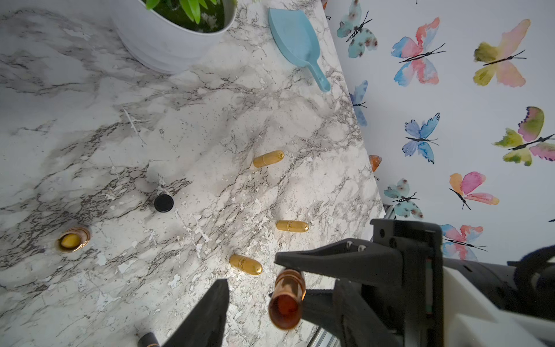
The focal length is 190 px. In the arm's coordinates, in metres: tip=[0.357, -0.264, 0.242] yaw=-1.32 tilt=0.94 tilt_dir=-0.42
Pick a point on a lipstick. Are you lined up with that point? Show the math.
Lipstick: pixel (287, 300)
Where the gripper would land if lowered vertically: (172, 247)
Offset right in the picture ≈ 0.019 m
Offset up in the picture ≈ -0.014 m
Picture right, in the arm's axes = (cos(yaw), sin(yaw)) = (cos(-1.32), sin(-1.32)) = (0.248, -0.969)
Picture up, in the arm's axes = (-sin(yaw), cos(yaw)) = (0.969, 0.248)
Move = offset right × picture right + offset up × picture up = 0.019 × (0.248, -0.969) + (-0.014) × (0.969, 0.248) = (-0.009, -0.022) m
Goal = tip + move = (0.357, -0.264) + (-0.009, -0.022) = (0.348, -0.286) m
Distance to move = √((-0.009)² + (-0.022)²) = 0.024 m
Lined up (within 0.02 m)? 0.024 ≥ 0.02, so no
